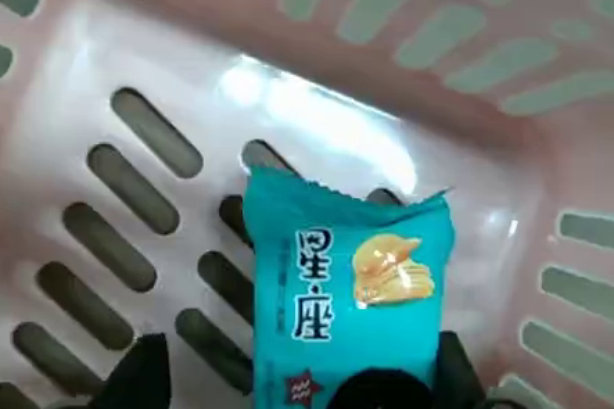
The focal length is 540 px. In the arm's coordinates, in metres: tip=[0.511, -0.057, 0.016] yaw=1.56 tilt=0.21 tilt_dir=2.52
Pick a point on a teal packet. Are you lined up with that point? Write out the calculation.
Teal packet: pixel (347, 334)
Where the gripper would land: (304, 344)
Offset right in the picture: about 0.008 m
Offset up in the picture: about 0.013 m
Picture right, in the arm's axes = (cos(yaw), sin(yaw)) = (cos(1.56), sin(1.56)) = (0.011, 1.000)
Picture up, in the arm's axes = (-sin(yaw), cos(yaw)) = (-1.000, 0.011)
Move = offset right * picture right + offset up * picture up = 0.008 * (0.011, 1.000) + 0.013 * (-1.000, 0.011) = (-0.013, 0.008) m
Goal = tip + move = (0.511, -0.057) + (-0.013, 0.008) = (0.498, -0.049) m
Length of the move = sqrt((-0.013)^2 + 0.008^2) = 0.015 m
Lined up (within 0.02 m)? 0.015 < 0.02, so yes
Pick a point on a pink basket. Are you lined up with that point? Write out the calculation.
Pink basket: pixel (610, 139)
Where the gripper would land: (304, 344)
Offset right in the picture: about 0.073 m
Offset up in the picture: about 0.057 m
Picture right, in the arm's axes = (cos(yaw), sin(yaw)) = (cos(1.56), sin(1.56)) = (0.011, 1.000)
Picture up, in the arm's axes = (-sin(yaw), cos(yaw)) = (-1.000, 0.011)
Move = offset right * picture right + offset up * picture up = 0.073 * (0.011, 1.000) + 0.057 * (-1.000, 0.011) = (-0.056, 0.074) m
Goal = tip + move = (0.511, -0.057) + (-0.056, 0.074) = (0.455, 0.017) m
Length of the move = sqrt((-0.056)^2 + 0.074^2) = 0.093 m
Lined up (within 0.02 m)? 0.093 >= 0.02, so no
